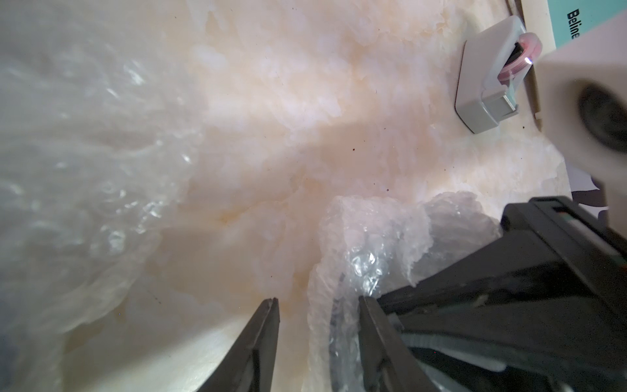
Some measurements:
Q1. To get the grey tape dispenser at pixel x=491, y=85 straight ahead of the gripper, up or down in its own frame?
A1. up

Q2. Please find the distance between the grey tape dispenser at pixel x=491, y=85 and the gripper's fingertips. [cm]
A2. 27.5 cm

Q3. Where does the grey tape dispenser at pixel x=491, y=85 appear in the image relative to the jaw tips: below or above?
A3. above

